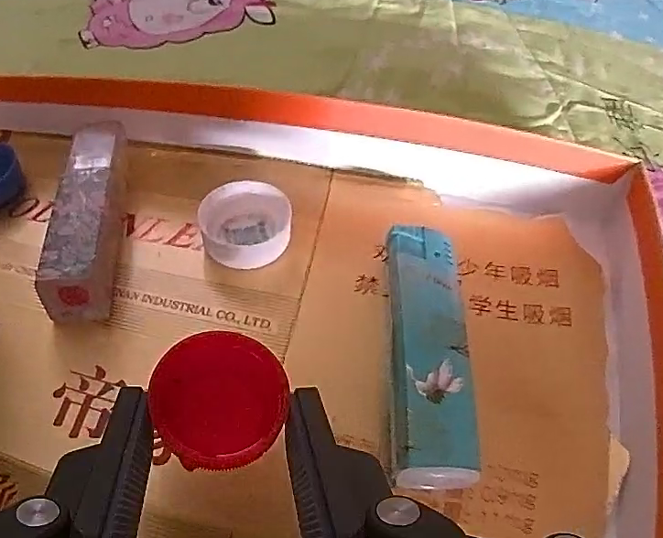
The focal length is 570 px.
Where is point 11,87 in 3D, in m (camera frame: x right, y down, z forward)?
(-0.131, -0.077, 0.199)

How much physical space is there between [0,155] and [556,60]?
10.93 inches

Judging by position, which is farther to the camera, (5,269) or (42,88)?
(42,88)

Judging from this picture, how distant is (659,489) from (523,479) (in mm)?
40

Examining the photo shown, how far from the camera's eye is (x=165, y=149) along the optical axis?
212 mm

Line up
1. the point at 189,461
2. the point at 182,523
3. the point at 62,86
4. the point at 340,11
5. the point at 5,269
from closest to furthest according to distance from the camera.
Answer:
1. the point at 189,461
2. the point at 182,523
3. the point at 5,269
4. the point at 62,86
5. the point at 340,11

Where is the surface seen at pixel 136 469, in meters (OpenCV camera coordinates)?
(-0.033, 0.035, 0.090)

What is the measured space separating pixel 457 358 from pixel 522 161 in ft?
0.26

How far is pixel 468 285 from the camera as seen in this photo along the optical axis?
0.18 metres

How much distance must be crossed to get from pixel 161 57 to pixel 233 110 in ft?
0.31

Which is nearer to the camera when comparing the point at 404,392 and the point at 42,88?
the point at 404,392

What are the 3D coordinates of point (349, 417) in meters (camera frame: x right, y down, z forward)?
(0.006, 0.041, 0.152)

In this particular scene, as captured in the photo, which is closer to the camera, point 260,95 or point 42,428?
point 42,428

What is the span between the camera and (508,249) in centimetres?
19.1

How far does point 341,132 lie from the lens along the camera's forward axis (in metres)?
0.20

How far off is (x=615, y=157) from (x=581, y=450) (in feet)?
0.32

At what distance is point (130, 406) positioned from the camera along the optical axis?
10.3cm

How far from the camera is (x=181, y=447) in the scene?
10.8cm

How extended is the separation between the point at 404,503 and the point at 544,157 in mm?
144

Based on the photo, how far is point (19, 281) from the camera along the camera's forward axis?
17.0 centimetres

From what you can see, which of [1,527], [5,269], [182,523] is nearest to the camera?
[1,527]

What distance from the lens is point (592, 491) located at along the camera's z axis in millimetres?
142

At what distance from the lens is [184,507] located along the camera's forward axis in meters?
0.13
